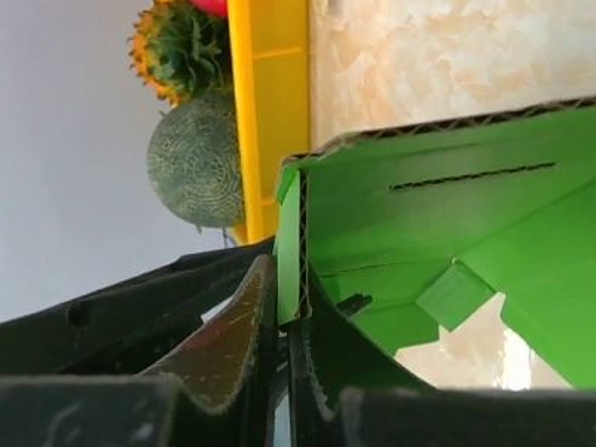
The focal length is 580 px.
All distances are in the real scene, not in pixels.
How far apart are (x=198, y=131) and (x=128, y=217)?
355mm

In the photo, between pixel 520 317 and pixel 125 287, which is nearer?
pixel 125 287

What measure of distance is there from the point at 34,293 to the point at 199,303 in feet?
2.167

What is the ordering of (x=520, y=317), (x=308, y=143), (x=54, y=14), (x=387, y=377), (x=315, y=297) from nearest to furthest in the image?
(x=387, y=377) → (x=315, y=297) → (x=520, y=317) → (x=308, y=143) → (x=54, y=14)

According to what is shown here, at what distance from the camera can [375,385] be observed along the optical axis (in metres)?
0.074

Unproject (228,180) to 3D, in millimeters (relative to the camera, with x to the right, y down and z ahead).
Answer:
(-56, -35, 463)

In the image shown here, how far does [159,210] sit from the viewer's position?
0.791 m

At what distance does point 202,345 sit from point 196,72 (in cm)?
42.8

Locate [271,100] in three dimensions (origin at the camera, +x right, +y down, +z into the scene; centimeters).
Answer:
(-2.0, -9.3, 43.4)

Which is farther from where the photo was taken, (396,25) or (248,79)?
(248,79)

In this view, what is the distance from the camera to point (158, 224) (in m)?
0.799

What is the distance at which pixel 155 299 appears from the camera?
0.611ft

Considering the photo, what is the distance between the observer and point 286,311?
0.107 m

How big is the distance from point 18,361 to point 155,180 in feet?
1.059

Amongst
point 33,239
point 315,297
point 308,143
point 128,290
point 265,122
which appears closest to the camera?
point 315,297

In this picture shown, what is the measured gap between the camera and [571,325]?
218 mm

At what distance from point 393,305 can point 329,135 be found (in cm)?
23.1

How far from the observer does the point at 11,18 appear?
0.616m

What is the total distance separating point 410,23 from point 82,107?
49.7 cm

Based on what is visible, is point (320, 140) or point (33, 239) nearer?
point (320, 140)

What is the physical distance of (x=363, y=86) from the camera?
375 millimetres

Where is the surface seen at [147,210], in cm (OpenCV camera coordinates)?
(-20.2, -1.8, 78.4)

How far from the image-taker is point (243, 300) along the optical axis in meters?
0.110
